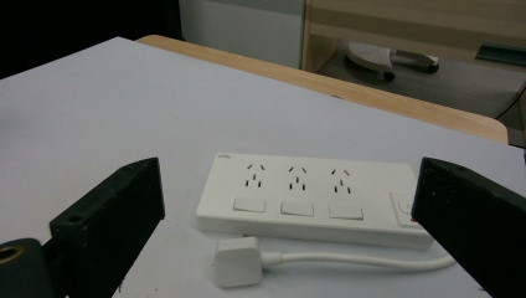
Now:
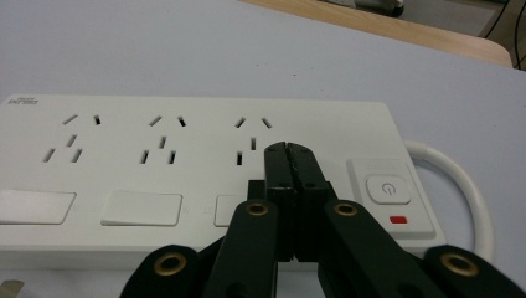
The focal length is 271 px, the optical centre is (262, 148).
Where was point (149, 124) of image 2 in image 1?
[288, 171]
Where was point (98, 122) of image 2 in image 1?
[263, 168]
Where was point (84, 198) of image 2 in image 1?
[270, 202]
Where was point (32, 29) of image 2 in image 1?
[196, 110]
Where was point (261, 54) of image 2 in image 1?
[332, 129]
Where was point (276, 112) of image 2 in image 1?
[350, 167]
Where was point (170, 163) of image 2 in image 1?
[303, 189]
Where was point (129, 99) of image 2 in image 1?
[275, 157]
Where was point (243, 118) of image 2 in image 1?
[334, 170]
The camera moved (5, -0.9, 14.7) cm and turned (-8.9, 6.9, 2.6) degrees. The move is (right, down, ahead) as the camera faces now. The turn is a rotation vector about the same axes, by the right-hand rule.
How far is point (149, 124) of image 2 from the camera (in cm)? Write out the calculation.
Same point in image 1: (288, 171)
Lens distortion: small
Corrected for the turn = (288, 171) rotated by (8.9, -6.9, -2.6) degrees = (255, 128)
Parallax in x = 255 − 149 = 106 px
Pixels from centre = 255 − 262 = -7 px
Depth = (focal length × move right − pixels from centre × move ahead) ÷ parallax = (271 × 5 − (-7) × 14.7) ÷ 106 = (1355 − (-102.9)) ÷ 106 = 1457.9 ÷ 106 = 13.8 cm
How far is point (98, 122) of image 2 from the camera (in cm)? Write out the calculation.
Same point in image 1: (263, 168)
Lens distortion: small
Corrected for the turn = (263, 168) rotated by (8.9, -6.9, -2.6) degrees = (230, 126)
Parallax in x = 230 − 98 = 132 px
Pixels from centre = 230 − 262 = -32 px
Depth = (focal length × move right − pixels from centre × move ahead) ÷ parallax = (271 × 5 − (-32) × 14.7) ÷ 132 = (1355 − (-470.4)) ÷ 132 = 1825.4 ÷ 132 = 13.8 cm
